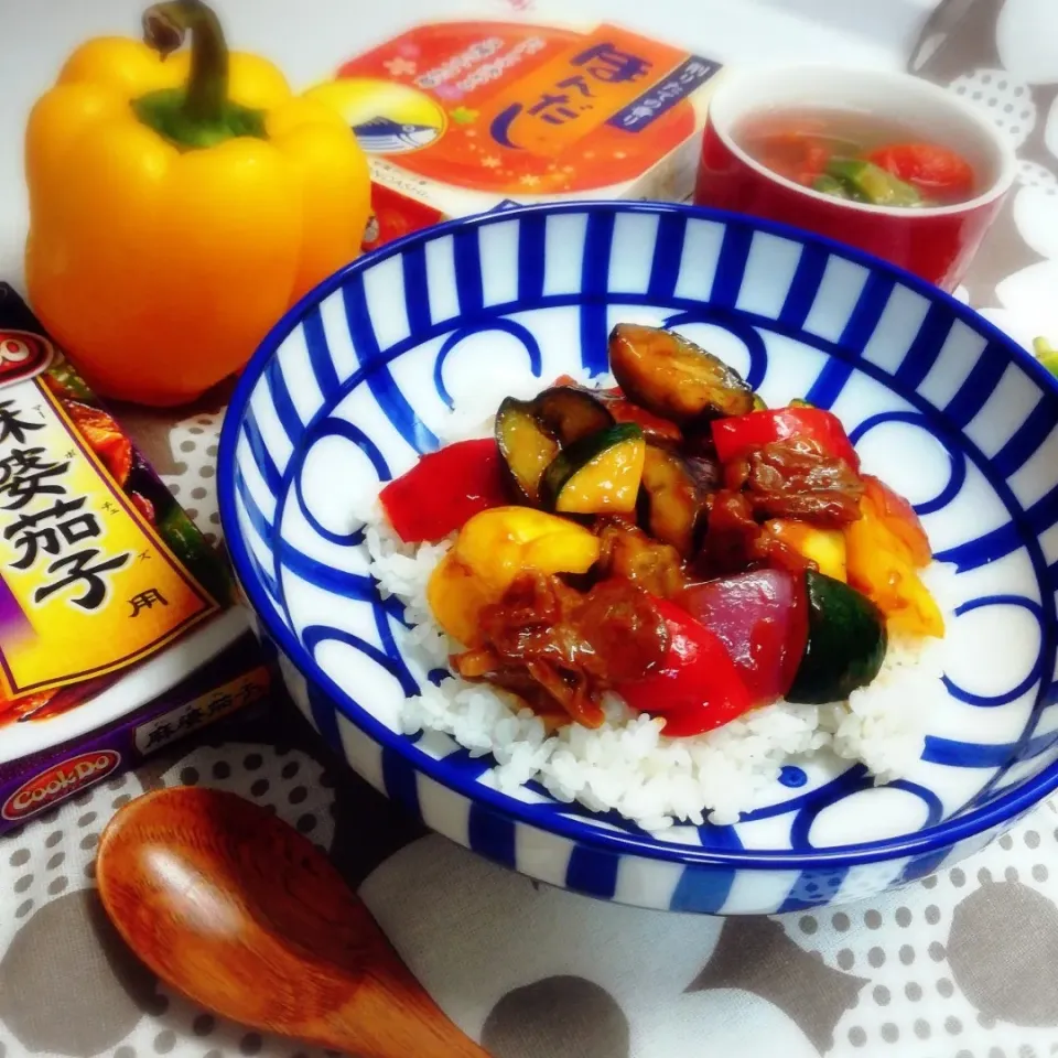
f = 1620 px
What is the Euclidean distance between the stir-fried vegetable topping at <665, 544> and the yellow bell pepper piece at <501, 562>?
about 42mm
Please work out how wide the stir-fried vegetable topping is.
about 128mm
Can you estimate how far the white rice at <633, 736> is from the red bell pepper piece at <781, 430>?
about 95mm
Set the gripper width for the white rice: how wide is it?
about 120mm
